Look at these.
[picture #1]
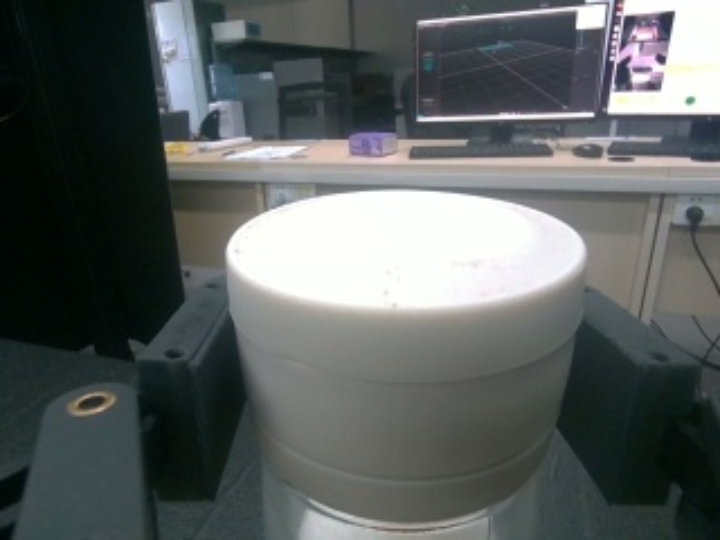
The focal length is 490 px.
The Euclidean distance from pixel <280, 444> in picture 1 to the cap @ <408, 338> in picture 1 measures 3 cm.
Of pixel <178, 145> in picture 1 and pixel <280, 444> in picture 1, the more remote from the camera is pixel <178, 145> in picture 1.
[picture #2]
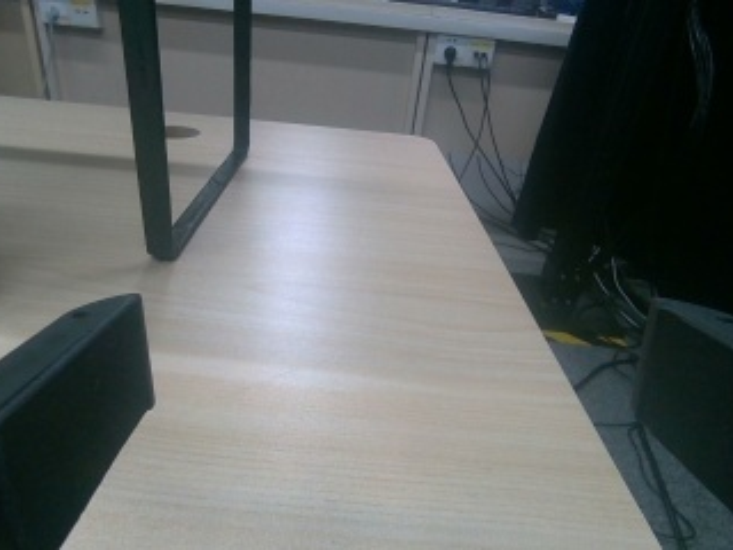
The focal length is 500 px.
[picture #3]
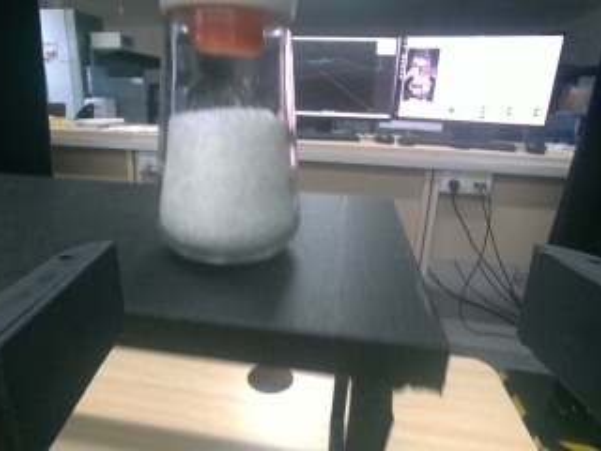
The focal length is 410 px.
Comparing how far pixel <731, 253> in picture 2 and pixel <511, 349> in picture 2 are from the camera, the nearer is pixel <511, 349> in picture 2.
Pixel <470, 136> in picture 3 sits 172 cm from the camera.
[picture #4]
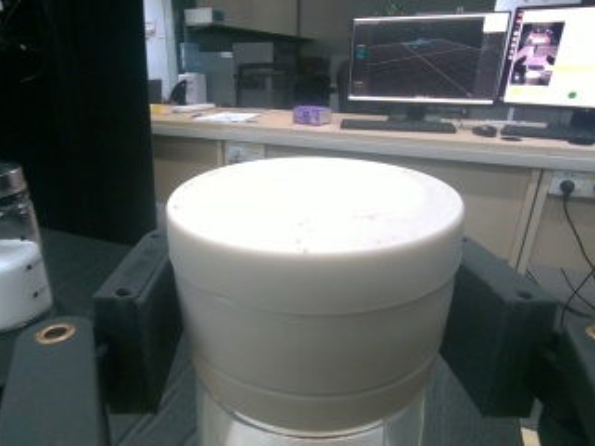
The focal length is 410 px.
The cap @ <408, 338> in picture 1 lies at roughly 6 cm from the camera.
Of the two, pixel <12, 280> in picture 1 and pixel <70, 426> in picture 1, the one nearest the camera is pixel <70, 426> in picture 1.
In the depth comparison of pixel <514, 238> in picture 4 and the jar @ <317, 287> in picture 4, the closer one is the jar @ <317, 287> in picture 4.
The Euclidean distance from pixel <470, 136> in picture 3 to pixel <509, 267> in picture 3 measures 56 cm.
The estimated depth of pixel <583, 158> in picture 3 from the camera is 114 cm.
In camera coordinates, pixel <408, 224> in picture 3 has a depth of 155 cm.
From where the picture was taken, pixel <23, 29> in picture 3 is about 119 cm away.
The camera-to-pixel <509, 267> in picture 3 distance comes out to 153 cm.
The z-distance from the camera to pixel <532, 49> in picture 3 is 155 cm.
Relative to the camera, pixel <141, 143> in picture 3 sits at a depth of 160 cm.
